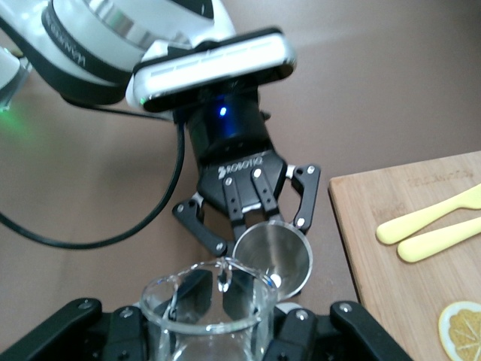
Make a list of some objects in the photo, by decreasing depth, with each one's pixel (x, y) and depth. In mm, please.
1. yellow knife: [391, 232], 298 mm
2. wooden cutting board: [408, 300], 271 mm
3. lemon slice: [459, 325], 252 mm

